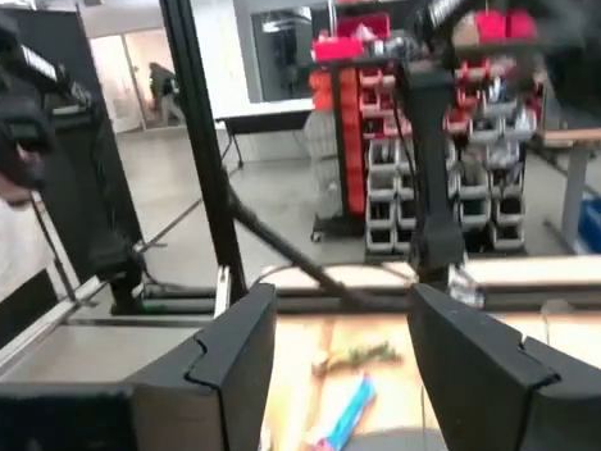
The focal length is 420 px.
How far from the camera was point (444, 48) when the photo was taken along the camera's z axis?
1.934ft

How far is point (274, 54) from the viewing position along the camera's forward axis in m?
4.843

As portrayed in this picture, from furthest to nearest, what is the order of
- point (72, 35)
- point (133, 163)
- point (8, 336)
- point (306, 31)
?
point (133, 163)
point (306, 31)
point (72, 35)
point (8, 336)

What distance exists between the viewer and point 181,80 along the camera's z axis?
63.4cm

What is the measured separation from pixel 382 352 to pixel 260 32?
4.838 m

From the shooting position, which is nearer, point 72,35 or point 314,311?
point 314,311

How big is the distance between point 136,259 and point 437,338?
80.5 cm

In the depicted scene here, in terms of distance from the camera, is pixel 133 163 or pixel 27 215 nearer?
pixel 27 215

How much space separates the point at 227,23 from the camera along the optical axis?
4836 millimetres

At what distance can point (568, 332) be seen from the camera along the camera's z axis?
638 millimetres

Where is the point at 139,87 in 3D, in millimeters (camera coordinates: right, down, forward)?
(-1907, -1625, 4888)

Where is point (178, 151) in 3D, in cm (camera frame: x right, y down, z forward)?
(-161.2, -97.4, 549.0)

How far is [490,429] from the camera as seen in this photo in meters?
0.069

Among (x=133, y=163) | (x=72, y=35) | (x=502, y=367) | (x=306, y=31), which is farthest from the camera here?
(x=133, y=163)

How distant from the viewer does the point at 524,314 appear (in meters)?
0.695

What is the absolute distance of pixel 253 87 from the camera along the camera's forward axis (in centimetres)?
504.5

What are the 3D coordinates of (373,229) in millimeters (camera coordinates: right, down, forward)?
(420, 27, 2384)

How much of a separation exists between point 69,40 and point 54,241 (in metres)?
1.251

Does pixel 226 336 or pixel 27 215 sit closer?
pixel 226 336

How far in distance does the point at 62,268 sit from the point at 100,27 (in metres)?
3.408

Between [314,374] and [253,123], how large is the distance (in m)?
4.383

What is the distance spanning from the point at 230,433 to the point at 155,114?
5.365 meters

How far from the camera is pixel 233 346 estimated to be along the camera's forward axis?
69 millimetres
